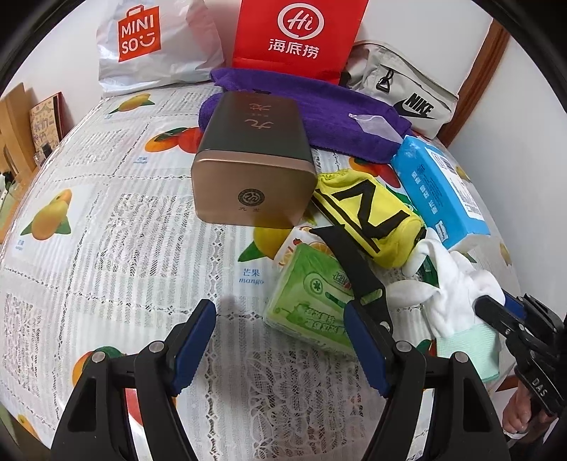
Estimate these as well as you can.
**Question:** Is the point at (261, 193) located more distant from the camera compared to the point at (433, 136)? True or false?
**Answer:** False.

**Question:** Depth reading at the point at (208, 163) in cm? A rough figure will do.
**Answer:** Approx. 12 cm.

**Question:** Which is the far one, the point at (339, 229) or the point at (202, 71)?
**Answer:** The point at (202, 71).

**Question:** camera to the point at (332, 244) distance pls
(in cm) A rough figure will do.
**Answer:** Approx. 15 cm.

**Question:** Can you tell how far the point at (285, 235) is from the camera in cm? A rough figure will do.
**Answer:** Approx. 17 cm.

